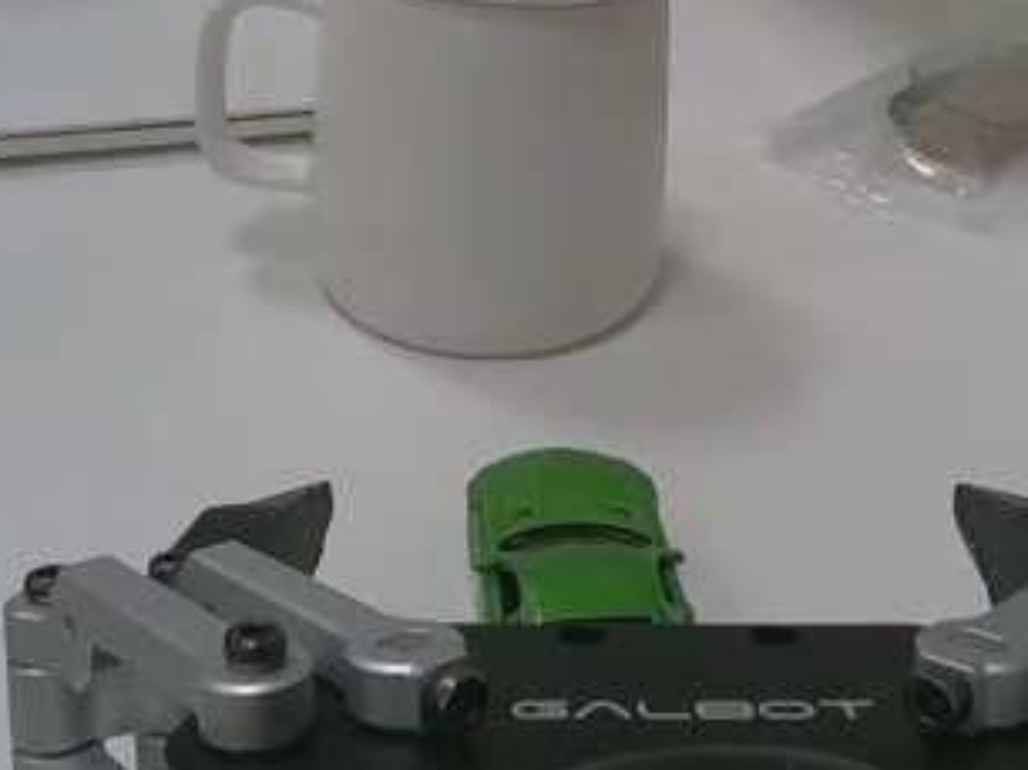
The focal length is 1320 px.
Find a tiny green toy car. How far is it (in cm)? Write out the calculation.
Pixel: (572, 549)
Edge pixels: (472, 539), (664, 534)
Apparent size = sqrt((664 - 472)^2 + (539 - 534)^2) = 192 px
Actual size ≈ 3.5 cm
Depth = focal length * actual size / apparent size = 1320 * 3.5 / 192 = 24.1 cm
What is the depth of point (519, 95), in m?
0.30
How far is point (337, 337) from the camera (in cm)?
32.8
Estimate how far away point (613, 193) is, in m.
0.32
